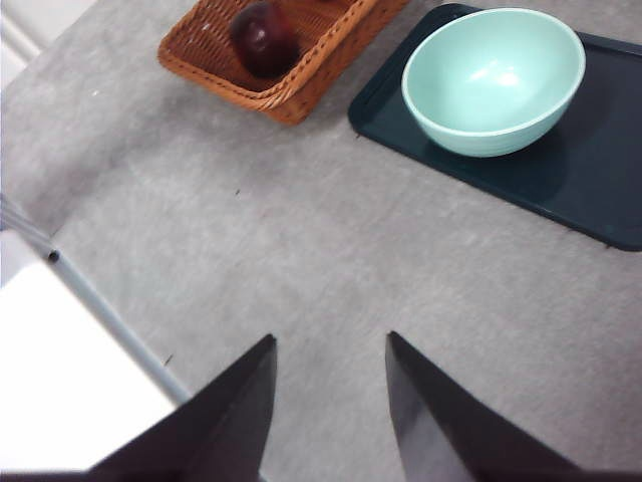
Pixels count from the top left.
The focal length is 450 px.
closer one? the point at (276, 21) / the point at (360, 326)
From the camera's viewpoint, the closer of the point at (276, 21) and the point at (360, 326) is the point at (360, 326).

Judging from the image, how far is the point at (245, 304) from the point at (78, 419)?
Straight-line distance, the point at (245, 304) to the point at (78, 419): 16.1 cm.

Need to know the nearer one: the point at (143, 305) or the point at (426, 127).
Of the two, the point at (143, 305) and the point at (426, 127), the one nearest the camera is the point at (426, 127).

What's the camera's distance to the point at (78, 419)?
In this image, the depth of the point at (78, 419) is roughly 36.4 cm.

Tell me the distance from the viewpoint to the point at (245, 304).
The point at (245, 304) has a depth from the camera of 36.4 cm.

